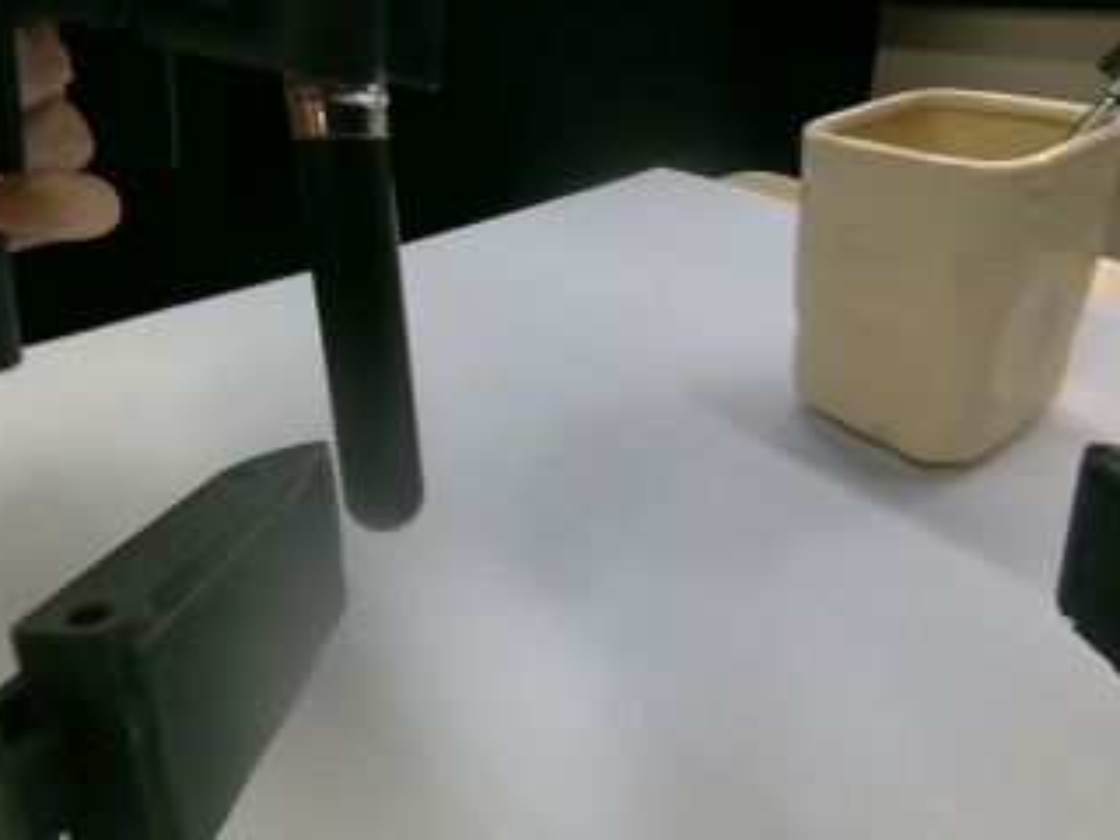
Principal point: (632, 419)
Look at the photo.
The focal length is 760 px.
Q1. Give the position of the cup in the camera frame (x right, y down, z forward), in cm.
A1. [9.1, -6.1, 21.1]

